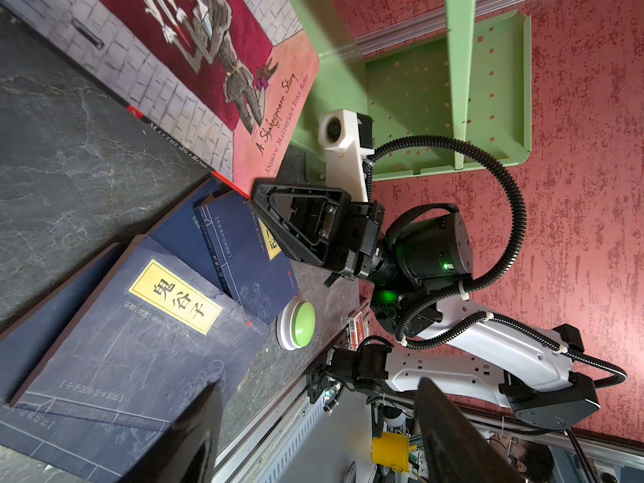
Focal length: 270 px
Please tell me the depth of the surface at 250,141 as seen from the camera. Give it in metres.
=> 0.197 metres from the camera.
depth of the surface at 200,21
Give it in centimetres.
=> The depth is 15.6 centimetres.
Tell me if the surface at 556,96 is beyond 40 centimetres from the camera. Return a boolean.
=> true
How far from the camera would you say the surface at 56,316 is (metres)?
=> Somewhere near 0.194 metres.
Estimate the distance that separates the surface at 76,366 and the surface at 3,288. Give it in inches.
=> approx 2.7 inches
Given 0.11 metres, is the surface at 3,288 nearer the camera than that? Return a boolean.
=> false
